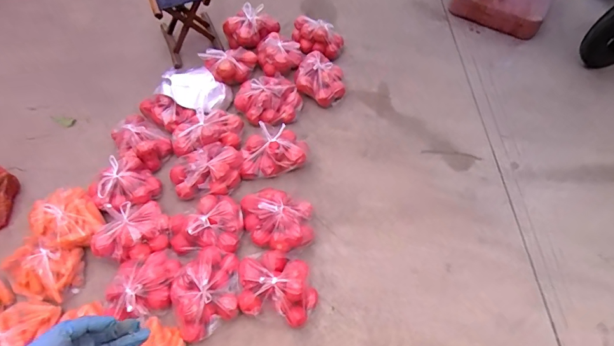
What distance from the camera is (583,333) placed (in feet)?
4.267

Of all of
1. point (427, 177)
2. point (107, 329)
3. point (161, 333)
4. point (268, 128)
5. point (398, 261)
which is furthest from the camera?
point (268, 128)

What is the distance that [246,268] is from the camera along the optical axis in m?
1.434

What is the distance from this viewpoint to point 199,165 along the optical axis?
1806 mm

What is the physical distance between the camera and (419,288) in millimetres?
1426

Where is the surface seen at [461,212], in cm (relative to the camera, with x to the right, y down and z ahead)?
(62.7, 15.8, 159.6)

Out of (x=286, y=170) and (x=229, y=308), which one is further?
(x=286, y=170)

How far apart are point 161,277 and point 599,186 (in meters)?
1.809

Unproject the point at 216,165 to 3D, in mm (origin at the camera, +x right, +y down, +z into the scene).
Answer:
(-422, -34, 1837)

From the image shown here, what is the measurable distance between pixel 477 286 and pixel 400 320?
12.03 inches

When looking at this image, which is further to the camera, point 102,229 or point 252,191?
point 252,191

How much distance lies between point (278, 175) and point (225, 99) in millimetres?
944

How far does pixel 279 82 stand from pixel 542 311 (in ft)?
5.466

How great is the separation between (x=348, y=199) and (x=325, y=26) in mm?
1201

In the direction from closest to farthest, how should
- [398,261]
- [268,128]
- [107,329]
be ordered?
1. [107,329]
2. [398,261]
3. [268,128]

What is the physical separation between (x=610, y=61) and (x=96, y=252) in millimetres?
2560

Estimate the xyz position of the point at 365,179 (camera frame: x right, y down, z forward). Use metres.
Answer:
(0.255, 0.029, 1.725)

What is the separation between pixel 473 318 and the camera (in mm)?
1343

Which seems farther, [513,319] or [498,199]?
[498,199]

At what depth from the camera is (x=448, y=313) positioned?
4.472 feet

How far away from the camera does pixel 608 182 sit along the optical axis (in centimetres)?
167.2

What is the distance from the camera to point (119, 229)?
5.144ft

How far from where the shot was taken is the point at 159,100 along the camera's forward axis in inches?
96.47
